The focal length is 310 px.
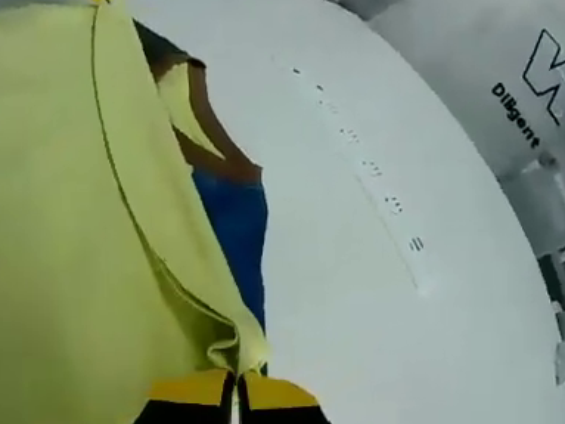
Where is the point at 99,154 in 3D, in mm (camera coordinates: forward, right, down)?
(148, -99, -33)

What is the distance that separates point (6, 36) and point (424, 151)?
50.3 cm

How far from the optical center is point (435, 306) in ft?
0.80

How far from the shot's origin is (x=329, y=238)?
214 mm

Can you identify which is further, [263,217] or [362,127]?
[362,127]

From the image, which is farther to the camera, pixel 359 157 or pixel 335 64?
pixel 335 64

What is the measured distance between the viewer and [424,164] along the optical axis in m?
0.39

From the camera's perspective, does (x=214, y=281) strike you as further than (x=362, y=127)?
No

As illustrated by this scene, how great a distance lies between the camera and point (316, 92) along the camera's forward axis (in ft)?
1.08

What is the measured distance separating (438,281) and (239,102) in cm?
24.0

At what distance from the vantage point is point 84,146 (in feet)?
0.48

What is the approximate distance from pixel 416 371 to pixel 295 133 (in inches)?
8.40

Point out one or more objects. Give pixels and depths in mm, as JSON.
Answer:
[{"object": "garment", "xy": [34, 244], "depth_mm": 105}, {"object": "template", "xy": [233, 222], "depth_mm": 172}]

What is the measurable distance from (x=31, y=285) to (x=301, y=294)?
142 mm

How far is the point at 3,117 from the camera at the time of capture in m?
0.12

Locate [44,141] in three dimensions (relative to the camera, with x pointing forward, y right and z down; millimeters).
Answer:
(133, -129, -42)

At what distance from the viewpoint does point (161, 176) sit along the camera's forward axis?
15.7cm

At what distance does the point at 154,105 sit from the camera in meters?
0.18
